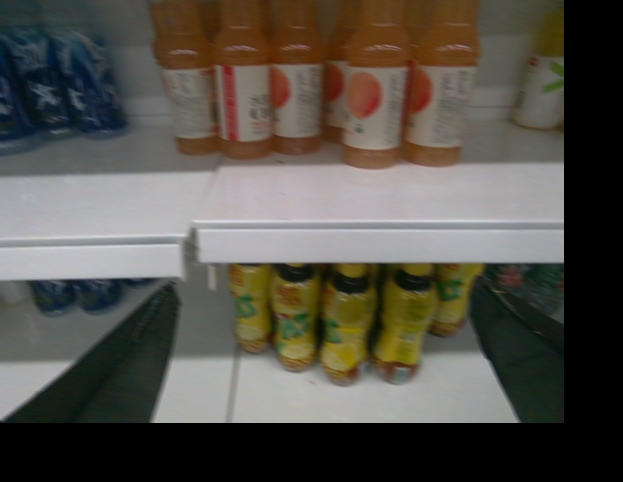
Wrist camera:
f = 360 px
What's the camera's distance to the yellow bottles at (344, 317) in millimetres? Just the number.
420
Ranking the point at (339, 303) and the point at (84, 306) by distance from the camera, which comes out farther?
point at (84, 306)
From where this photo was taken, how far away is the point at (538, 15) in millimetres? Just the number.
498
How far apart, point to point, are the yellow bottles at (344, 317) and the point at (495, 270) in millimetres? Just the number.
321
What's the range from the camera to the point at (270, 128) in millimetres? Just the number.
425
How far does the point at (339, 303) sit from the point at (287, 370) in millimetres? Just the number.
168
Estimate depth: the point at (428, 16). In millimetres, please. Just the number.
366
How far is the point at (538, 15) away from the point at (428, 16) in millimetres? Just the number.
257
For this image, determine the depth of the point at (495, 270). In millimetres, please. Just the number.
581
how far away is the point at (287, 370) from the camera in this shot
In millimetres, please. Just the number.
515
